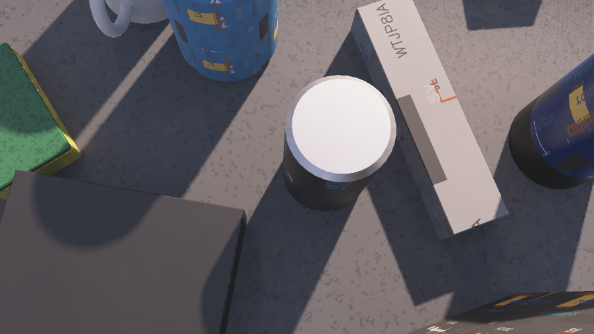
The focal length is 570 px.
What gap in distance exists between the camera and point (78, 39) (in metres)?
0.47

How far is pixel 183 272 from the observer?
0.38 m

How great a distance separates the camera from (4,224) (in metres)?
0.39

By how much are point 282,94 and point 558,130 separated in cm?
20.8

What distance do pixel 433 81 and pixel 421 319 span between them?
0.18 m

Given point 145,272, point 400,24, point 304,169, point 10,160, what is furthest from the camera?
point 400,24

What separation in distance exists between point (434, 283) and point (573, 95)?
169 millimetres

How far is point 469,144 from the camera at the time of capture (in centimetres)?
42.3

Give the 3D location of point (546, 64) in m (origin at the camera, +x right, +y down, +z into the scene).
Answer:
(0.210, -0.086, 0.480)

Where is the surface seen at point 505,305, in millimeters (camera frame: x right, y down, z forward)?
(143, 95, 391)

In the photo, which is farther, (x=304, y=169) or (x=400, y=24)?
(x=400, y=24)

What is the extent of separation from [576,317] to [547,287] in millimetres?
174

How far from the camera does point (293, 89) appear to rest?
0.47 metres

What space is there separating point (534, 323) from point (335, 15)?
29.6cm

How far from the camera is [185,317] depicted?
376mm

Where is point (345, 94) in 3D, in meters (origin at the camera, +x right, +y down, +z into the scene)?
(0.028, -0.043, 0.338)

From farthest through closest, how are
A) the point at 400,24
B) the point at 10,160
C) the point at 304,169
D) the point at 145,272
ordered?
the point at 400,24 → the point at 10,160 → the point at 145,272 → the point at 304,169

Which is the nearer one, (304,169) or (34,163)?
(304,169)

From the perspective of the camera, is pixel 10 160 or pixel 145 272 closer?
pixel 145 272

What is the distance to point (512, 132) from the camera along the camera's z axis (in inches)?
18.04

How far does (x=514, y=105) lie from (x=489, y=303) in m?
0.16

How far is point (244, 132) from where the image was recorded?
45.7cm

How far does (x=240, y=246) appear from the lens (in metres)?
0.42
